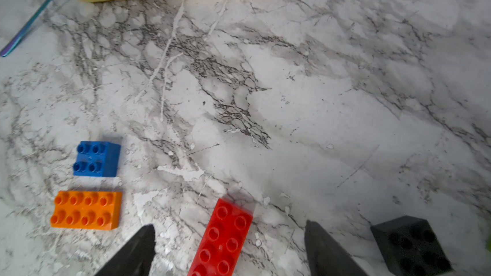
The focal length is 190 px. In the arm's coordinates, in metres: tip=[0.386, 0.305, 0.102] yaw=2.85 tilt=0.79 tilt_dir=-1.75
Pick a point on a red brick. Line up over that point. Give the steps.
Red brick: pixel (218, 249)
Going straight down, the gripper lands at: (238, 221)
Error right in the image ≈ -0.016 m
Error up in the image ≈ -0.019 m
Image right, in the arm's axes = (cos(yaw), sin(yaw)) = (cos(2.85), sin(2.85)) = (-0.958, 0.287)
Image up, in the arm's axes = (-sin(yaw), cos(yaw)) = (-0.287, -0.958)
Move = error right × image right + error up × image up = -0.016 × (-0.958, 0.287) + (-0.019) × (-0.287, -0.958) = (0.021, 0.014) m
Goal = tip + move = (0.386, 0.305) + (0.021, 0.014) = (0.407, 0.319) m
Length of the move = √(0.021² + 0.014²) = 0.025 m
Already lined up (within 0.02 m)? 0.025 ≥ 0.02, so no
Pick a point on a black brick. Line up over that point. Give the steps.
Black brick: pixel (410, 248)
Going straight down, the gripper lands at: (238, 221)
Error right in the image ≈ 0.122 m
Error up in the image ≈ -0.013 m
Image right, in the arm's axes = (cos(yaw), sin(yaw)) = (cos(2.85), sin(2.85)) = (-0.958, 0.287)
Image up, in the arm's axes = (-sin(yaw), cos(yaw)) = (-0.287, -0.958)
Move = error right × image right + error up × image up = 0.122 × (-0.958, 0.287) + (-0.013) × (-0.287, -0.958) = (-0.113, 0.047) m
Goal = tip + move = (0.386, 0.305) + (-0.113, 0.047) = (0.273, 0.352) m
Length of the move = √((-0.113)² + 0.047²) = 0.122 m
Already lined up (within 0.02 m)? 0.122 ≥ 0.02, so no
